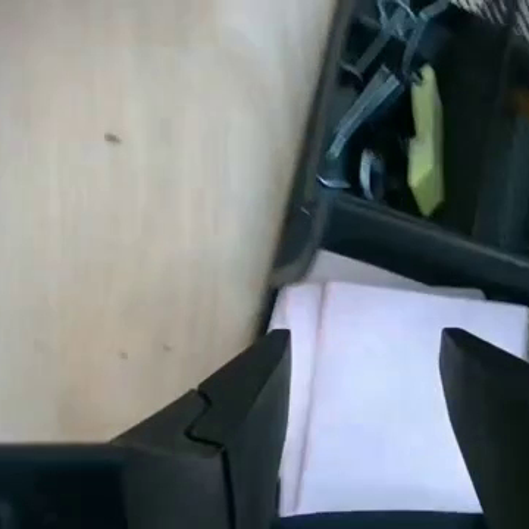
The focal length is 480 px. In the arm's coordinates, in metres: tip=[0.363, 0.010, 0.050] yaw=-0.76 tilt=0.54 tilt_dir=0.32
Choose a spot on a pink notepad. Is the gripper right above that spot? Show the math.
Pink notepad: pixel (412, 373)
Where the gripper would land: (301, 338)
Gap right in the picture ≈ 0.043 m
Gap up in the picture ≈ -0.013 m
Picture right, in the arm's axes = (cos(yaw), sin(yaw)) = (cos(-0.76), sin(-0.76)) = (0.725, -0.689)
Picture up, in the arm's axes = (-sin(yaw), cos(yaw)) = (0.689, 0.725)
Move = gap right * picture right + gap up * picture up = 0.043 * (0.725, -0.689) + (-0.013) * (0.689, 0.725) = (0.022, -0.039) m
New position = tip + move = (0.363, 0.010) + (0.022, -0.039) = (0.385, -0.029) m
Distance to move = sqrt(0.022^2 + (-0.039)^2) = 0.045 m
Lined up (within 0.02 m)? 0.045 >= 0.02, so no
